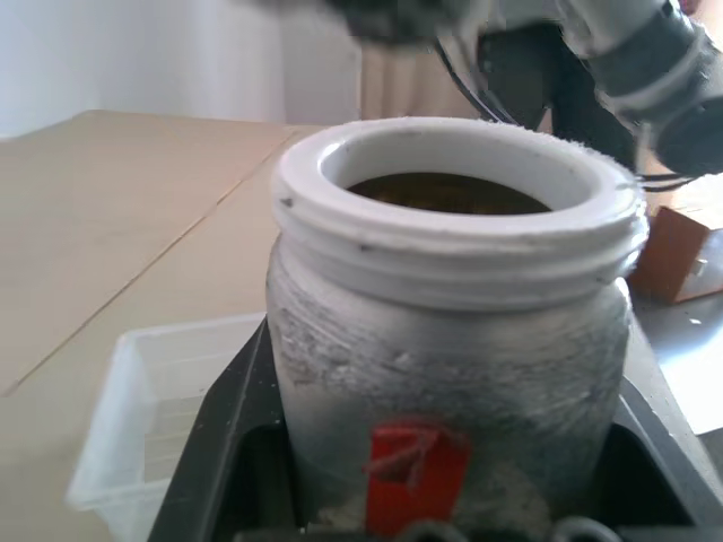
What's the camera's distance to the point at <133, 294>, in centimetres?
It's about 34.1 centimetres away.

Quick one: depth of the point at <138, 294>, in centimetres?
Approximately 34.1 centimetres.

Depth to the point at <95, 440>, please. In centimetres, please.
It's about 17.9 centimetres away.

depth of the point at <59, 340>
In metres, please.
It's about 0.294 metres away.

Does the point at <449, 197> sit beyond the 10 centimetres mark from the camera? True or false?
False.

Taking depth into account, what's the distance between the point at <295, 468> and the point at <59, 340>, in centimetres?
roughly 30.3 centimetres

